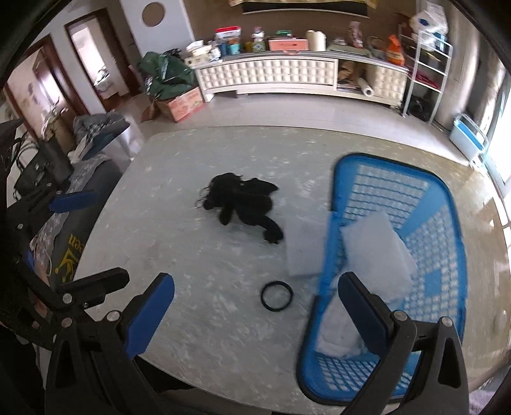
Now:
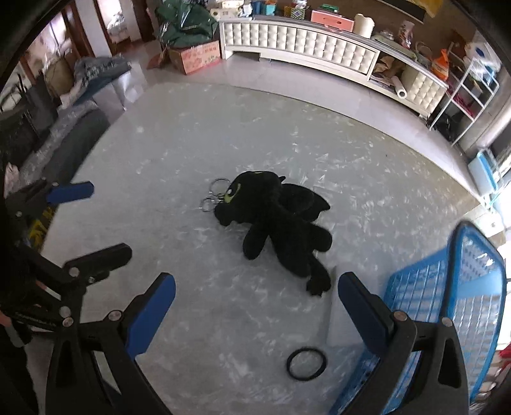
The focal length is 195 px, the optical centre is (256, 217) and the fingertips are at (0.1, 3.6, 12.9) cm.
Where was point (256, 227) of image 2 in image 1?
[225, 207]
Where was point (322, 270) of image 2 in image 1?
[274, 225]
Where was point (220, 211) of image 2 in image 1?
[206, 204]
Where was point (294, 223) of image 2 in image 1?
[248, 197]
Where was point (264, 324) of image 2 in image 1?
[241, 270]
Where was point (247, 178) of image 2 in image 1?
[219, 179]
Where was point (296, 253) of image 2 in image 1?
[254, 217]
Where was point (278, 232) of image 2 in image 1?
[239, 205]
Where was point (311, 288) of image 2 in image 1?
[268, 238]
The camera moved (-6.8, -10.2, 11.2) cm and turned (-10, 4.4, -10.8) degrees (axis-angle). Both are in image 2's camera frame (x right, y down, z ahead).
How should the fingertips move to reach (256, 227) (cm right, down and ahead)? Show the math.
Same point in image 1: (225, 207)
Lens distortion: small
Without the rotation = (225, 207) rotated by (10, -4.4, 10.8) degrees = (214, 165)
Disparity in y = 165 - 227 = -62 px
Pixels from centre = 165 - 217 = -52 px
Depth = (focal length · move down - pixels from centre · move ahead) / disparity = (195 · (-10.2) - (-52) · 11.2) / (-62) = (-1989 - (-582.4)) / (-62) = -1406.6 / (-62) = 22.7 cm
Right of the camera = (x - centre x) · depth / focal length = (256 - 256) · 22.7 / 195 = 0.0 cm
Down from the camera = (y - centre y) · depth / focal length = (227 - 217) · 22.7 / 195 = 1.2 cm
Offset = (right, down, depth) - fingertips = (0.0, 1.2, 22.7) - (0.1, 3.6, 12.9) = (-0.1, -2.4, 9.8) cm
Is that point where the fingertips would close? no
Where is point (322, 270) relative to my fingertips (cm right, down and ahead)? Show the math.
Same point in image 1: (274, 225)
Lens distortion: small
Without the rotation = (274, 225) rotated by (10, -4.4, 10.8) degrees = (260, 193)
Disparity in y = 193 - 270 = -77 px
Pixels from centre = 193 - 217 = -24 px
Depth = (focal length · move down - pixels from centre · move ahead) / disparity = (195 · (-10.2) - (-24) · 11.2) / (-77) = (-1989 - (-268.8)) / (-77) = -1720.2 / (-77) = 22.3 cm
Right of the camera ≈ 8.0 cm
Down from the camera ≈ 6.5 cm
Offset = (right, down, depth) - fingertips = (8.0, 6.5, 22.3) - (0.1, 3.6, 12.9) = (7.9, 2.9, 9.4) cm
Is that point where the fingertips would close? no
